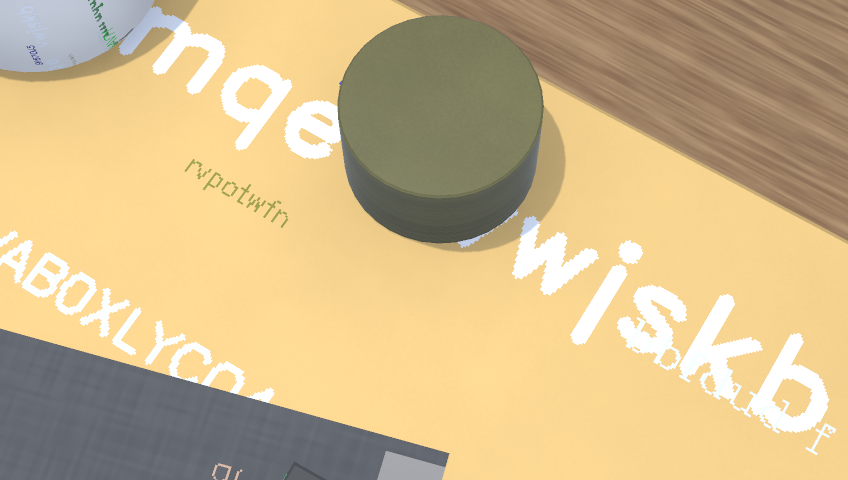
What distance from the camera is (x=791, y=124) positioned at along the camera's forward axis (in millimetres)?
1313

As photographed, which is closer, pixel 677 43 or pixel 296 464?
pixel 296 464

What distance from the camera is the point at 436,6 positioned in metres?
1.36

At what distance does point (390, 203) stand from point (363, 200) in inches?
0.68

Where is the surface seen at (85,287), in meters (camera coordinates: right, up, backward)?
(-0.098, -0.014, -0.428)

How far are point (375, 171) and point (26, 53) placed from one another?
0.12 m

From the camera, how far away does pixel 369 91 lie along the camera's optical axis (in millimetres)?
414

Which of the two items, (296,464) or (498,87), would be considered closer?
(296,464)

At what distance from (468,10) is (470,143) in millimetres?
973

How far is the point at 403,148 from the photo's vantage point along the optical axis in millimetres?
407

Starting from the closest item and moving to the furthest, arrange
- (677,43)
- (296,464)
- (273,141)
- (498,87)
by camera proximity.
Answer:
(296,464) → (498,87) → (273,141) → (677,43)

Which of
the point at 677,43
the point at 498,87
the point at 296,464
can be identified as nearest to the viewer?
the point at 296,464

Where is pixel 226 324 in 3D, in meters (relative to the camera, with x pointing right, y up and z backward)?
(-0.057, -0.024, -0.423)

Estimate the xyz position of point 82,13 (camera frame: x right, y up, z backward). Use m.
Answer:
(-0.099, 0.066, -0.429)

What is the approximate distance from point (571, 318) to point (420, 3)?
975 mm

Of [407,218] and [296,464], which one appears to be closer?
[296,464]

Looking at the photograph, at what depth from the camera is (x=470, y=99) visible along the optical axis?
41.3cm

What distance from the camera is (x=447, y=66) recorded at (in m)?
0.42

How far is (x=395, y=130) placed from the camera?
1.343 feet

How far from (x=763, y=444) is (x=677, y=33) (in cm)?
98.4

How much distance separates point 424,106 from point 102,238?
0.10 metres

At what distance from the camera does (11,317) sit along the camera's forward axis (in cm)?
42.4

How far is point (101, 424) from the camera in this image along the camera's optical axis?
41.2cm
